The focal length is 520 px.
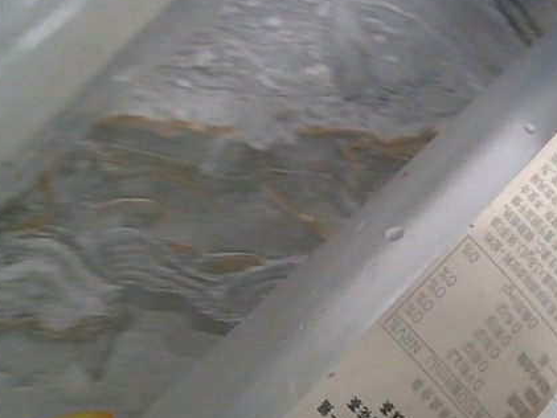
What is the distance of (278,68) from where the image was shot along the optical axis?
0.148 m

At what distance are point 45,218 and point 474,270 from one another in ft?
0.331

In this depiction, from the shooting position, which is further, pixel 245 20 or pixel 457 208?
pixel 245 20

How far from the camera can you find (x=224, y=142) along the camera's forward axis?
0.142m

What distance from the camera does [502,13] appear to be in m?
0.164

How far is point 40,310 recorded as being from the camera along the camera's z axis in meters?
0.127

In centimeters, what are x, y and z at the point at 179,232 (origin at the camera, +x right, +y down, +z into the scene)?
(-2.5, 0.6, 13.6)

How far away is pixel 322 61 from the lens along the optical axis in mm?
150

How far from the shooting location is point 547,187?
9.1cm

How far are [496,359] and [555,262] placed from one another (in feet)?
0.068

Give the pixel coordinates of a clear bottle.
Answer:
[465,298]

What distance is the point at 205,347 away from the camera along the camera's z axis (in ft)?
0.434

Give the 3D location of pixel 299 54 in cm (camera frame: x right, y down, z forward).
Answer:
(0.6, -4.3, 15.0)

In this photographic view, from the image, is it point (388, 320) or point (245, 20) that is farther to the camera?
point (245, 20)

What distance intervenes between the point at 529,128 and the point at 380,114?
62 millimetres

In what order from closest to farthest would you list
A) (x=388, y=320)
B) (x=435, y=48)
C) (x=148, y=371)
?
(x=388, y=320)
(x=148, y=371)
(x=435, y=48)

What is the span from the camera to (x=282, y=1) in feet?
0.497
